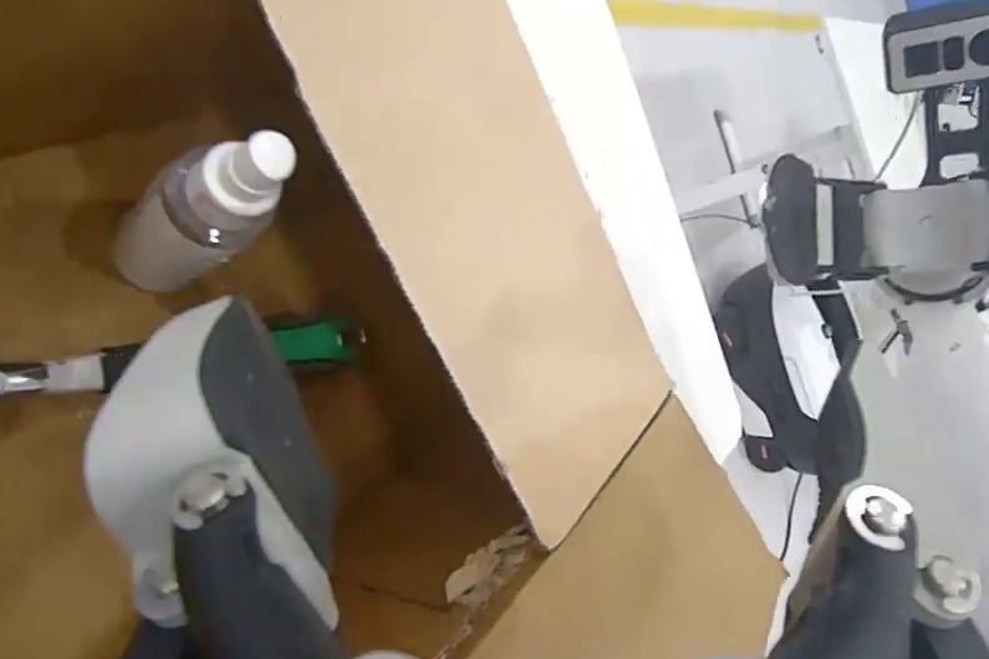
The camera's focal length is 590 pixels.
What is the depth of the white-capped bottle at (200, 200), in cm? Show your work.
Actual span ~ 3.8 cm
Opposite edges: (174, 161), (236, 253)
Apparent span = sqrt((236 - 174)**2 + (253 - 161)**2) = 111 px
Depth = focal length * actual span / apparent span = 590 * 3.8 / 111 = 20.2 cm
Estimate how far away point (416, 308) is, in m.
0.19
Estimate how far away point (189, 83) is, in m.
0.25
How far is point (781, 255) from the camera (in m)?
0.26
